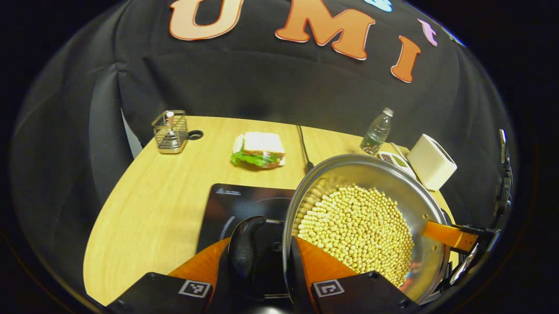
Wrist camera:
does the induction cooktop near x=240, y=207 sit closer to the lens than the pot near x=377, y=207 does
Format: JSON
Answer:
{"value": false}
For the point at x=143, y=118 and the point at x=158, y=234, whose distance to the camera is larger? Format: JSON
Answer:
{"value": "point at x=143, y=118"}
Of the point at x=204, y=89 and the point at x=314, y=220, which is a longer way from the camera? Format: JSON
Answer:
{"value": "point at x=204, y=89"}
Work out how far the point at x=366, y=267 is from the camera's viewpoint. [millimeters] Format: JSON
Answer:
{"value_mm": 148}
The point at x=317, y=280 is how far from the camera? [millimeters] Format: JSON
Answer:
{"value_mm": 71}
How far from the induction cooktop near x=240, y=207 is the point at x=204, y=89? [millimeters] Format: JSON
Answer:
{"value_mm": 534}
